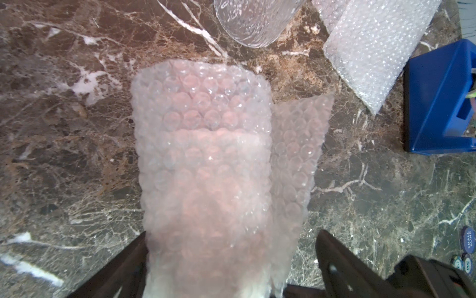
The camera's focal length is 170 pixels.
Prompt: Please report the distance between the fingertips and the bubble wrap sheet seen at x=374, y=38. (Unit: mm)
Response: approximately 326 millimetres

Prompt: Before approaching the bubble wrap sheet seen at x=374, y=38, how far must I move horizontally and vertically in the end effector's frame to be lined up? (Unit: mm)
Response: right 210 millimetres, up 107 millimetres

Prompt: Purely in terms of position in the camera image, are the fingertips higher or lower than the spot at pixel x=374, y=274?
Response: higher

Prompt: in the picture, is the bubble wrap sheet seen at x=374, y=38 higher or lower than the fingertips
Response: higher

